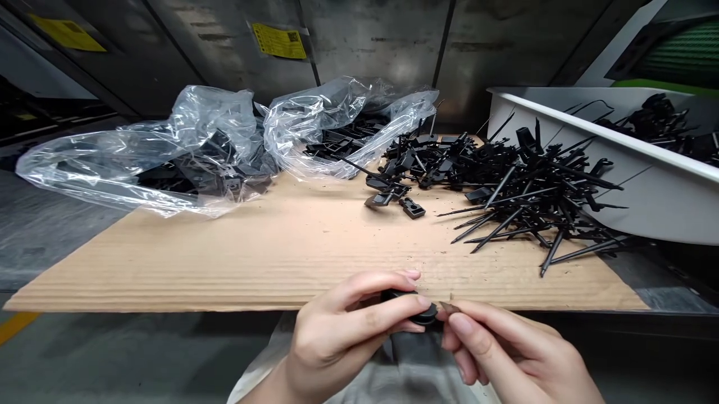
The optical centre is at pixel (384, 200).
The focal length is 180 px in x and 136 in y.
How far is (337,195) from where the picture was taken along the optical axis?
0.26 m

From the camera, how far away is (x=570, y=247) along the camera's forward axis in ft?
0.65

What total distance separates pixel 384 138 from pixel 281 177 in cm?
18.5

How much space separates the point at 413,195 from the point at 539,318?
0.709 feet

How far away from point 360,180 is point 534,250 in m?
0.25

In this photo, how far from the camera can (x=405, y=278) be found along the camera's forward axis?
0.12m

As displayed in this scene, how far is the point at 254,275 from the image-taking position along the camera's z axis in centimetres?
17.1

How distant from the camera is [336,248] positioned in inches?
7.63

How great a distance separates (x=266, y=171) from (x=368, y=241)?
0.19 m

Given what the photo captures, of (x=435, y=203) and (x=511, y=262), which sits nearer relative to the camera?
(x=511, y=262)

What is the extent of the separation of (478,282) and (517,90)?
19.97 inches

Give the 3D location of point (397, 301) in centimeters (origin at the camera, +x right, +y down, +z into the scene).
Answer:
(0.8, 8.2, 10.9)

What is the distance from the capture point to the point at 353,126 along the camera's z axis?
1.225 feet

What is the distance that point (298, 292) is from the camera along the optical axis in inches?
6.29

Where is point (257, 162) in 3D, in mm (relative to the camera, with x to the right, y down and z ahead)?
(-172, -70, 242)

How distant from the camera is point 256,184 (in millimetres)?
244

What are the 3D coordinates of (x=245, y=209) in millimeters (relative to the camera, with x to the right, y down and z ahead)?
(-182, 13, 235)

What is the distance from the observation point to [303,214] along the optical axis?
230mm

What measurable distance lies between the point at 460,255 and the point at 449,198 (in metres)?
0.11
